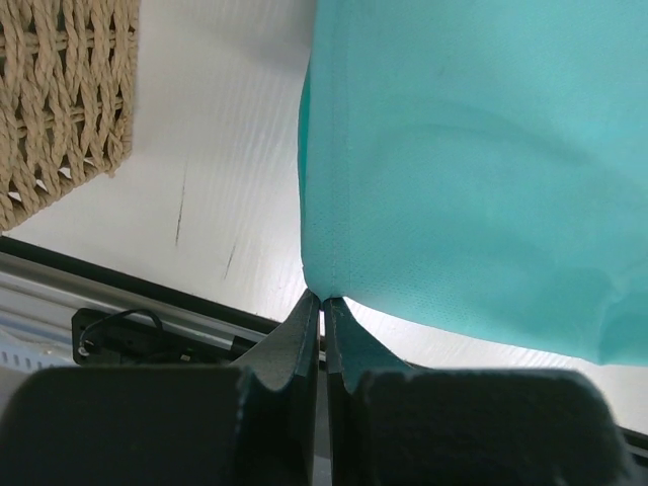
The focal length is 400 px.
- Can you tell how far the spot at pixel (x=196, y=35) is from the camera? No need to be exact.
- It's roughly 21 centimeters from the lens.
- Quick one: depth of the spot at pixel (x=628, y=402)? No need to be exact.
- Estimated at 33 centimeters.
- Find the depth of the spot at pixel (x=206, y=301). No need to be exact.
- Depth: 32 centimeters.
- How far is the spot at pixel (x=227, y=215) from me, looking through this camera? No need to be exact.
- Approximately 27 centimeters.
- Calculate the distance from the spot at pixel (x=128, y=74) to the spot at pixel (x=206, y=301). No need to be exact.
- Looks like 17 centimeters.
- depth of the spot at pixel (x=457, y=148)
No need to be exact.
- It's about 21 centimeters away.
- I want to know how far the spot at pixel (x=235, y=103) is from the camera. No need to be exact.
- Its depth is about 23 centimeters.
